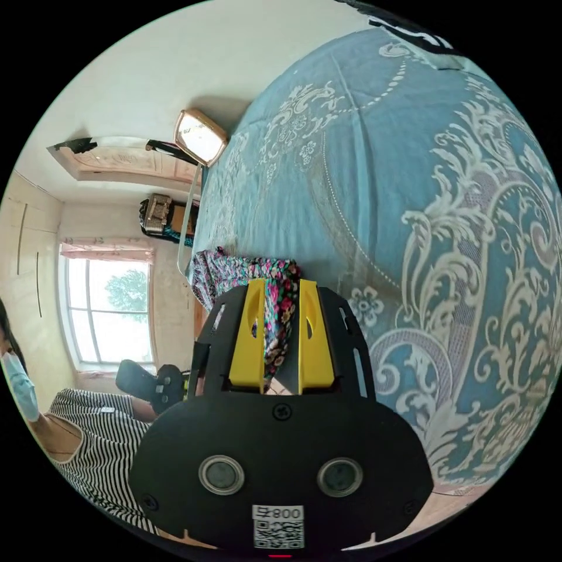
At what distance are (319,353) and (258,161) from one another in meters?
0.499

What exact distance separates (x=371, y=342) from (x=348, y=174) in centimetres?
20.5

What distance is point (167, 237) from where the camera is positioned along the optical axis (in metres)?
2.050

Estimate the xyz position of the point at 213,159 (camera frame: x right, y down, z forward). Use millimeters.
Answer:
(-471, -842, 848)

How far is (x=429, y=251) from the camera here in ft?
0.364

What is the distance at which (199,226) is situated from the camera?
955 millimetres

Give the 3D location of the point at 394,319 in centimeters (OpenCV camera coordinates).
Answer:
(10.5, 3.2, 13.7)

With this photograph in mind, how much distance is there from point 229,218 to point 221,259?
0.554ft

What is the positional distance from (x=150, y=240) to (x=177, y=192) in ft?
3.896

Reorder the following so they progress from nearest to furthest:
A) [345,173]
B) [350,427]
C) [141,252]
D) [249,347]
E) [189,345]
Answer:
1. [350,427]
2. [249,347]
3. [345,173]
4. [141,252]
5. [189,345]

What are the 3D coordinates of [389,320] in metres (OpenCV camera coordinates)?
(0.102, 0.033, 0.141)

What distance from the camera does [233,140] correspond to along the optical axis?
621mm

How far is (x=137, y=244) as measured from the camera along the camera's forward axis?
2110 mm

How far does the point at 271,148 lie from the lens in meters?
0.335

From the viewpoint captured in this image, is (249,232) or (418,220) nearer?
(418,220)

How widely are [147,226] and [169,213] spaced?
357 millimetres

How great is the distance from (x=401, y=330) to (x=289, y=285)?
142mm

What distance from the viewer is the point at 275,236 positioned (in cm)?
29.9

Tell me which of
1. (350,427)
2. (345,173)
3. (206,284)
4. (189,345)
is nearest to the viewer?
(350,427)

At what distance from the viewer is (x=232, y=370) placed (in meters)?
0.063

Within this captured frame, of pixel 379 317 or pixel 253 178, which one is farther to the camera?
pixel 253 178

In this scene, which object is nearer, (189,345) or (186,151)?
(186,151)

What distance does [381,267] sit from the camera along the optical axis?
5.87 inches
